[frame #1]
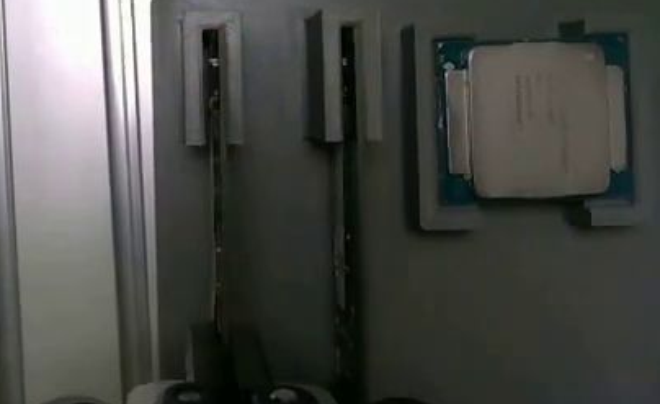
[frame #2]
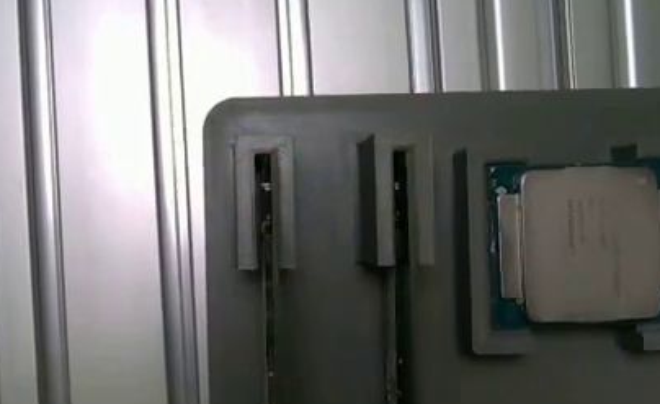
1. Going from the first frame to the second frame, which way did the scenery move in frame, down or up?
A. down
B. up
A. down
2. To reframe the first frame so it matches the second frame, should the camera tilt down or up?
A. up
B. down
A. up
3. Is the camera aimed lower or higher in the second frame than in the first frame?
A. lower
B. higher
B. higher
